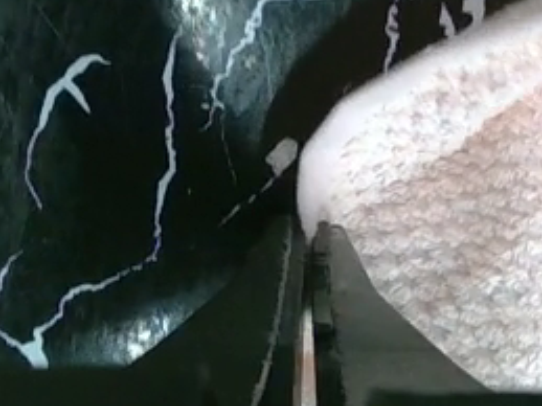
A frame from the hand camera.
**When you look at this photo, can you tell me which of the two, point column 224, row 84 or point column 281, row 321, is positioned farther away from the camera that took it?**
Of point column 224, row 84 and point column 281, row 321, the more distant from the viewpoint is point column 224, row 84.

**When you look at this photo, can you tell me which of the two, point column 241, row 40 or point column 314, row 279, is positioned farther away from the camera that took it?**
Of point column 241, row 40 and point column 314, row 279, the more distant from the viewpoint is point column 241, row 40.

**please estimate depth for point column 444, row 78**
From the lens, point column 444, row 78 is about 5.7 inches away.

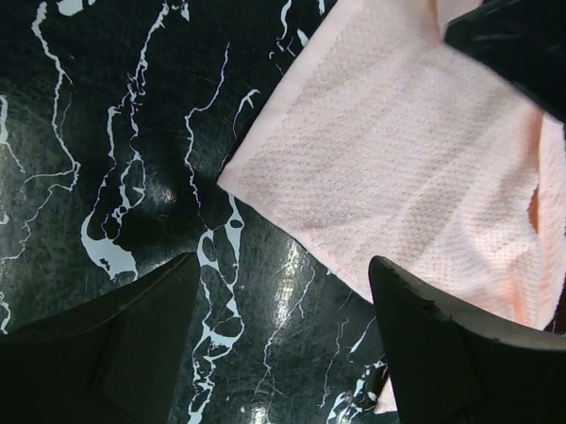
**When you look at this photo, can you tell me which of the two, point column 492, row 137 or point column 357, row 245, is positioned farther away from the camera that took it?**
Of point column 492, row 137 and point column 357, row 245, the more distant from the viewpoint is point column 492, row 137.

**When you look at this photo, can you tell me which of the two, point column 0, row 173 or point column 294, row 222, is positioned farther away from the camera that took it?**
Of point column 0, row 173 and point column 294, row 222, the more distant from the viewpoint is point column 294, row 222.

**please estimate depth for point column 441, row 28**
From the lens, point column 441, row 28 is about 9.3 inches away.

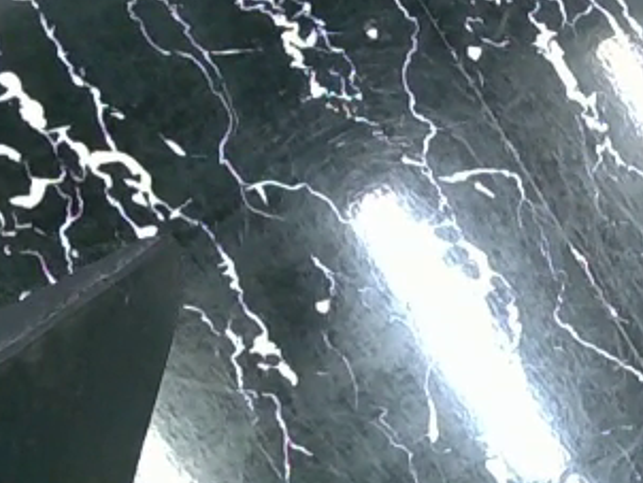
**please estimate depth for point column 177, row 481**
From the lens, point column 177, row 481 is about 14.7 inches away.

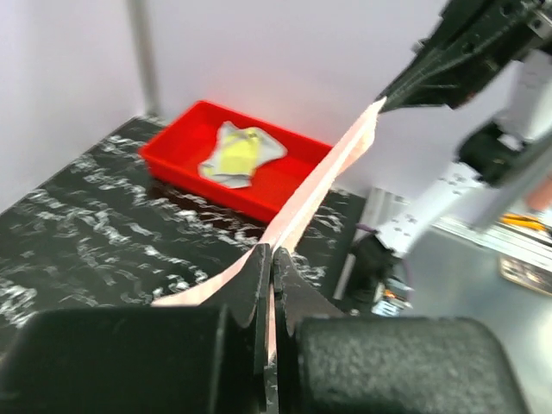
**please estimate depth for point column 133, row 258**
From the lens, point column 133, row 258 is about 27.9 inches away.

